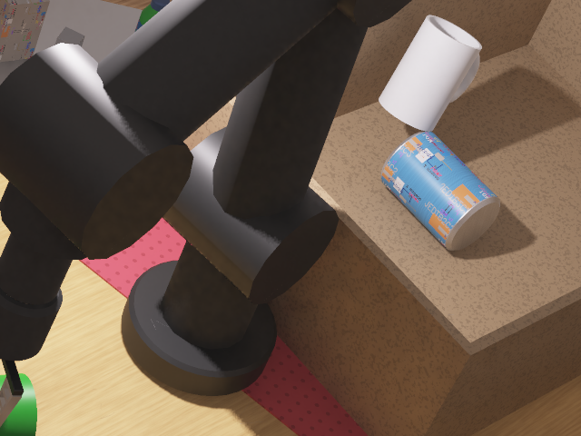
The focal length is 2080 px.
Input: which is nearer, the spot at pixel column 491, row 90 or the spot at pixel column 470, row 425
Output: spot at pixel column 470, row 425
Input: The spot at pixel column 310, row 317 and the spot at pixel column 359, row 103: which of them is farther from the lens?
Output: spot at pixel column 359, row 103
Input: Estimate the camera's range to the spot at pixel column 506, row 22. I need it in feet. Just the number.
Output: 7.7
